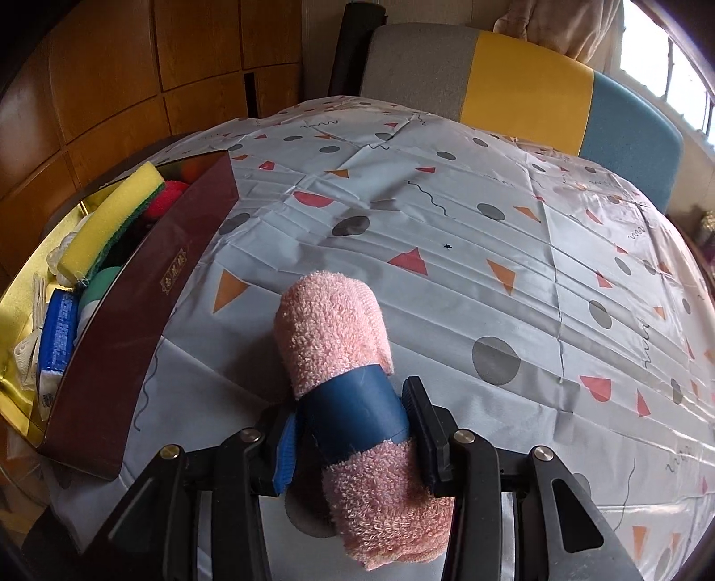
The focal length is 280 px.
how far is the grey cloth @ (491, 250) from the rolled pink towel @ (333, 330) in real life 6.5 in
how far is the point at (262, 195) from the point at (426, 543) in real life 11.0 in
how far is the point at (368, 439) from the point at (213, 212) in real life 8.2 in
how far is the point at (407, 356) from the point at (552, 311) in real life 4.8 in
How far into the scene is the point at (426, 543), counting from the camera? 2.5 in
